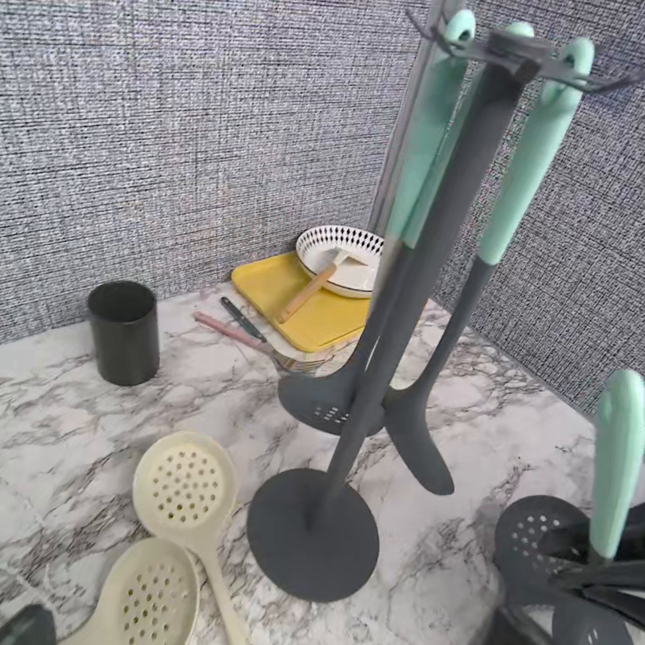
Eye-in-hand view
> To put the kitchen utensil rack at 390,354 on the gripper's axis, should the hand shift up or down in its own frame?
Down
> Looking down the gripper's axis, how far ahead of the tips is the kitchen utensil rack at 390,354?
Approximately 8.3 in
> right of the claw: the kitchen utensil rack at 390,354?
Yes
